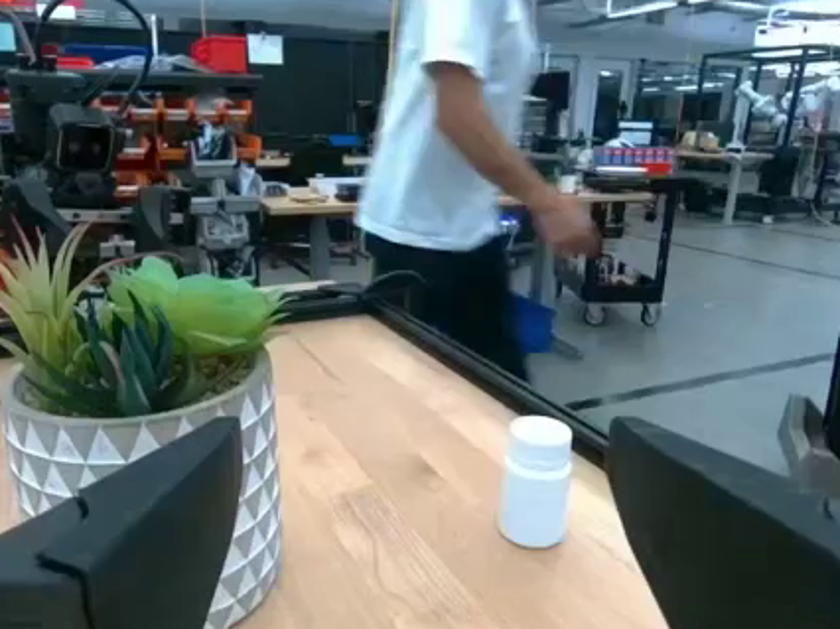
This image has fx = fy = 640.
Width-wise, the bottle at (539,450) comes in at 3.7 centimetres.
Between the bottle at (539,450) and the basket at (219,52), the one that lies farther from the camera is the basket.
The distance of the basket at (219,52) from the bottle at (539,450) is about 223.3 centimetres.
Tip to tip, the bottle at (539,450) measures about 7.7 centimetres.
